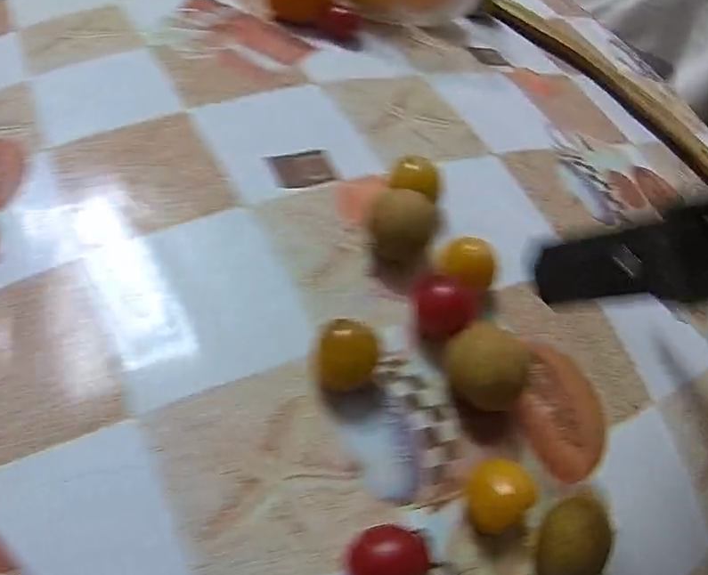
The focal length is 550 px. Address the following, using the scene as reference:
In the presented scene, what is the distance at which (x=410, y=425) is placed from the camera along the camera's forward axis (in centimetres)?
17.2

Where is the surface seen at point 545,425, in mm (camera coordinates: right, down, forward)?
(70, 45, 185)

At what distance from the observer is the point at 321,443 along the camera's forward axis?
0.162 metres

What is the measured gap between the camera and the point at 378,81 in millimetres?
275

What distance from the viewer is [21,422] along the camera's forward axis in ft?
0.469

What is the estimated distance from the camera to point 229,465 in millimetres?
151

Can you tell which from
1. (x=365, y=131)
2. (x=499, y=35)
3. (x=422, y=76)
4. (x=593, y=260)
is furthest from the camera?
(x=499, y=35)

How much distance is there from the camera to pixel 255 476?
0.151 m

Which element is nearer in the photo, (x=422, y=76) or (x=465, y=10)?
(x=422, y=76)

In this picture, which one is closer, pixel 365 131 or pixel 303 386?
pixel 303 386

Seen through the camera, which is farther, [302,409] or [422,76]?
[422,76]

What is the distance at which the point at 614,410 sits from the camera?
19.7 cm

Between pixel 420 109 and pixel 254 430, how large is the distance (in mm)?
185

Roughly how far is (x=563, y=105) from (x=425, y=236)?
7.36 inches

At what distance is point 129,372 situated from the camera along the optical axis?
160 mm

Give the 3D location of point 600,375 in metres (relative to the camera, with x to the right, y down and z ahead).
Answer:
(0.100, 0.028, 0.204)

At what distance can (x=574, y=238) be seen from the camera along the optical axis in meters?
0.135

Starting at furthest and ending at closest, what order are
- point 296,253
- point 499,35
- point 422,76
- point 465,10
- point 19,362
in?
point 499,35 → point 465,10 → point 422,76 → point 296,253 → point 19,362

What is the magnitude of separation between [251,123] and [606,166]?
0.193 meters

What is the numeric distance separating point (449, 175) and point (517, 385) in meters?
0.110

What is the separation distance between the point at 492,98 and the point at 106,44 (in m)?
0.208

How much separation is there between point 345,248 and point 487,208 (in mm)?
73

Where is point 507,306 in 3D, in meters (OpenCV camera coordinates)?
(0.060, 0.005, 0.209)
